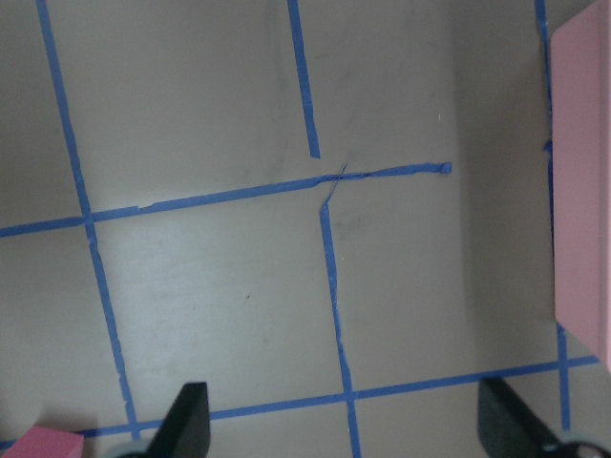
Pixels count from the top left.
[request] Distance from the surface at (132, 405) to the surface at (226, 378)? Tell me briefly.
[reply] Approximately 11.1 cm.
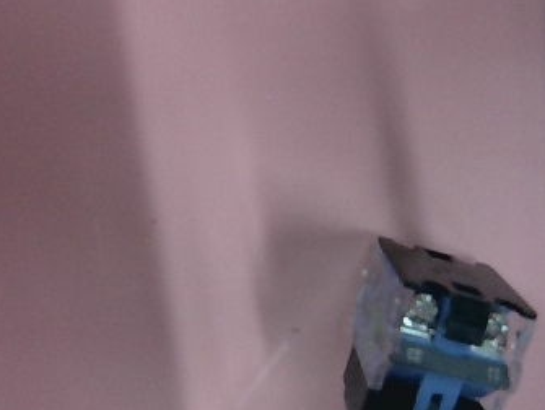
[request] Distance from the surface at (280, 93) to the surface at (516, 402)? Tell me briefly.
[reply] Approximately 10.1 cm.
